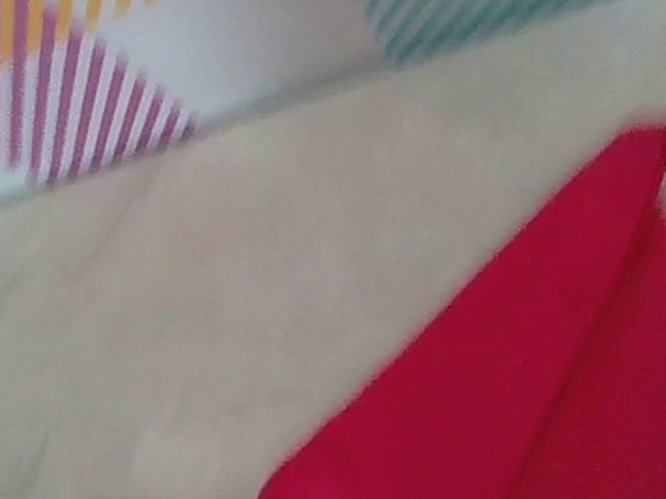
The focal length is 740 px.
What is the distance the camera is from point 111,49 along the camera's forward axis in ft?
0.86

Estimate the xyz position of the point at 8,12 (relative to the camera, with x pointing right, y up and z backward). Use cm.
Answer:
(-10.3, 7.5, -23.7)

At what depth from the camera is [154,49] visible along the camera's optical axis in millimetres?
268

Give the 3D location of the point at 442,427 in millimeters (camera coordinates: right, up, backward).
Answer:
(37, -61, -247)

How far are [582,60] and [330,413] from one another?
15.7 cm

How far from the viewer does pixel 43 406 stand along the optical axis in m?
0.32

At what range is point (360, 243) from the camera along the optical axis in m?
0.28

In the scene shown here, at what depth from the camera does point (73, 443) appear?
30.5 centimetres

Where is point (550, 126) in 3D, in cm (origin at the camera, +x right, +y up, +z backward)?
(7.8, 4.4, -26.7)

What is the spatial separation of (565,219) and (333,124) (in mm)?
100

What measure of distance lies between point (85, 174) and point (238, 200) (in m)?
0.08

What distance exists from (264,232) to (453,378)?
98 mm

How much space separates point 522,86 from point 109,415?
210 mm

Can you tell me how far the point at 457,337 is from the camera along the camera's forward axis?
0.26 m

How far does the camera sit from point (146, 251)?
0.32 meters

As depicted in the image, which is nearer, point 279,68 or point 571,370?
point 571,370

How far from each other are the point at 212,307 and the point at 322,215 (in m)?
0.06

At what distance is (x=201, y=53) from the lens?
27.3 centimetres

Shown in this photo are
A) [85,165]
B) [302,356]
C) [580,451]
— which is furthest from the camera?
[85,165]

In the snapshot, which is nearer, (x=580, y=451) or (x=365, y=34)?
(x=580, y=451)

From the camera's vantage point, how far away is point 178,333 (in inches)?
11.82

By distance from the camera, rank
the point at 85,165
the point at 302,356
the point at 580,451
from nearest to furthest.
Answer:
the point at 580,451 → the point at 302,356 → the point at 85,165
